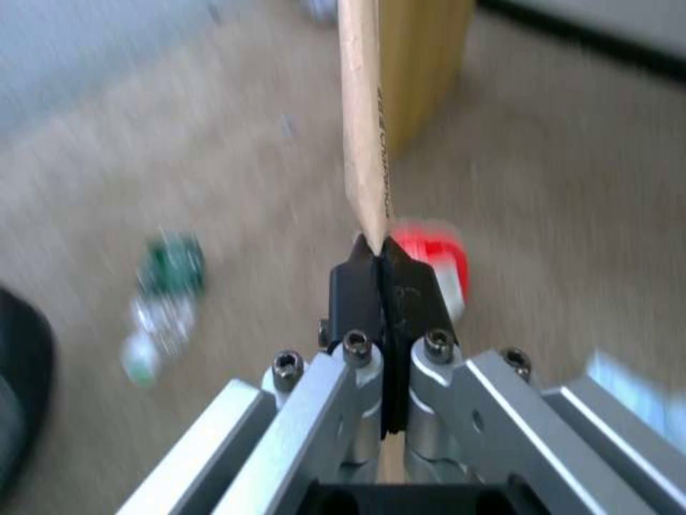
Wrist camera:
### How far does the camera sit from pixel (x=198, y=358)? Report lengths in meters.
From the viewpoint of this photo, pixel (x=198, y=358) is 0.421 meters away.

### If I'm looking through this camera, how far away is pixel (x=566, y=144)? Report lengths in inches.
Pixel (x=566, y=144) sits 25.3 inches from the camera.

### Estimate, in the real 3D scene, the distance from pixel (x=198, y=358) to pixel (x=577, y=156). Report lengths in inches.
Measured in 3D, the distance from pixel (x=198, y=358) to pixel (x=577, y=156) is 26.8 inches.

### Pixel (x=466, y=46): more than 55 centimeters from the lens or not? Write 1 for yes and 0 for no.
1

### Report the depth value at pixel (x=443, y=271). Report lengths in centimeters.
Looking through the camera, pixel (x=443, y=271) is about 41.8 centimeters away.

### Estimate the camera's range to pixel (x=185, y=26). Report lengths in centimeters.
The estimated depth of pixel (x=185, y=26) from the camera is 85.4 centimeters.

